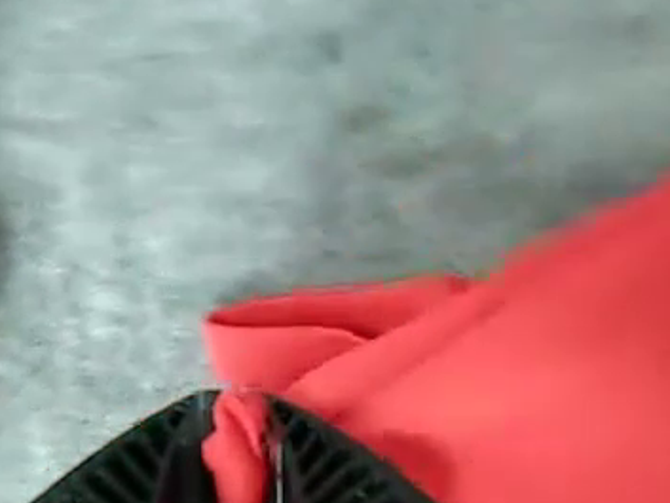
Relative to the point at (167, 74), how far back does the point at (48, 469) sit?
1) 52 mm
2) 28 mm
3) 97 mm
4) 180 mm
2

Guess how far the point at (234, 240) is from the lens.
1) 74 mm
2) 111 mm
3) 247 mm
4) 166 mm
4

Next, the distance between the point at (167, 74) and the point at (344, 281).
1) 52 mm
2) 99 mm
1

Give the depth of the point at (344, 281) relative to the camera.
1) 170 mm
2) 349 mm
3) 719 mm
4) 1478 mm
1

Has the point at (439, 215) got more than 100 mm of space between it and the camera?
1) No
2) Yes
2

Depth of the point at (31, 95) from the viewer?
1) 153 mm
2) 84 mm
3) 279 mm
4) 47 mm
1

